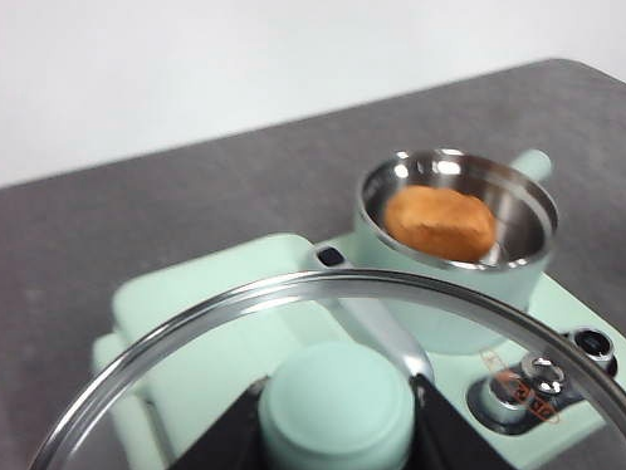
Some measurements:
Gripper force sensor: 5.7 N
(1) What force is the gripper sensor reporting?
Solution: The gripper force sensor reads 5.7 N.
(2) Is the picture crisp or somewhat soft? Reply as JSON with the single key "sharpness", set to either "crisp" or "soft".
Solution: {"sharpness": "soft"}
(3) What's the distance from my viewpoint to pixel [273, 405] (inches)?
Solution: 3.9 inches from the camera.
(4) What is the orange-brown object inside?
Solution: A metal-lined pot
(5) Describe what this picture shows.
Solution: A clear lid with a pale green knob is in the foreground, with a mint-green toy-like stove behind it and a pot holding an orange-brown object, all on a dark surface.
